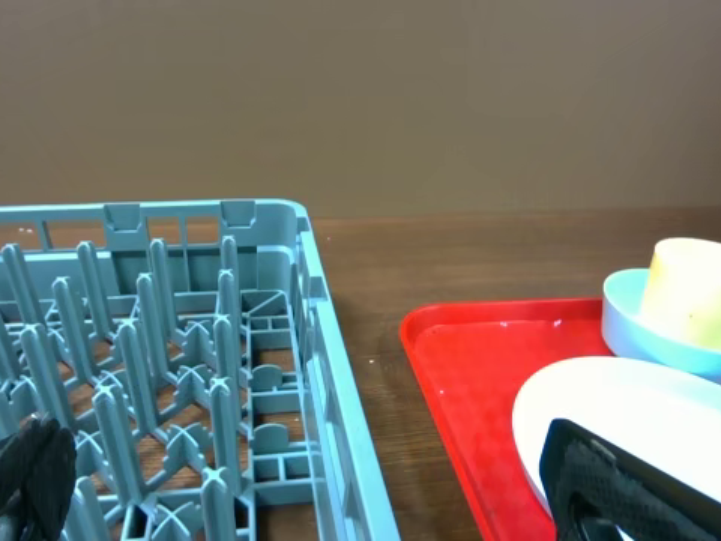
Should the TCP slide left or right to align with the cup near <715, 293>?
A) right B) left
A)
How far forward is the cup near <715, 293>, measured from the fingertips along where the gripper points?
A) 13.7 cm B) 21.5 cm
B)
